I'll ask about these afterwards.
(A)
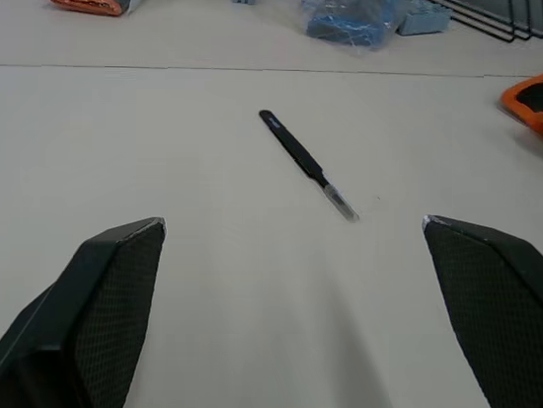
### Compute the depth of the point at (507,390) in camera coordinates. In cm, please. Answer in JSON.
{"answer_cm": 7}

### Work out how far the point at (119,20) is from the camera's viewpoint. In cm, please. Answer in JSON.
{"answer_cm": 35}

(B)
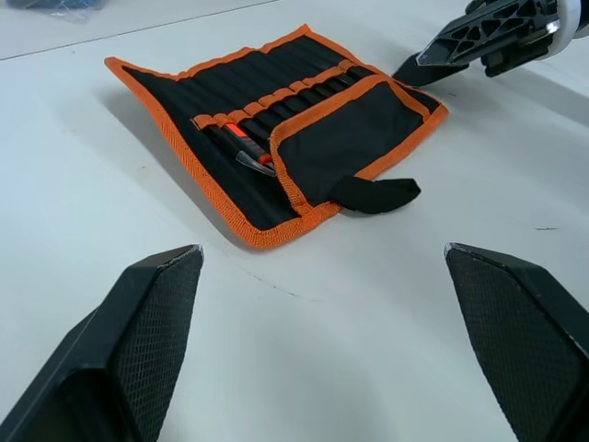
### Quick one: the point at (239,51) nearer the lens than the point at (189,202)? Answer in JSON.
{"answer": false}

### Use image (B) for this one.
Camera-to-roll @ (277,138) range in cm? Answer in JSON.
{"answer_cm": 23}

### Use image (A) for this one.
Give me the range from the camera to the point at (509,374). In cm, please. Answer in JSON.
{"answer_cm": 7}

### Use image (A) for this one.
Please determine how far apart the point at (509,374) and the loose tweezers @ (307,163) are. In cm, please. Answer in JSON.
{"answer_cm": 16}

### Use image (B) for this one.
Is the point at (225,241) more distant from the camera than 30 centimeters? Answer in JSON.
{"answer": false}

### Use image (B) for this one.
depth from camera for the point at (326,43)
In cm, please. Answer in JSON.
{"answer_cm": 34}

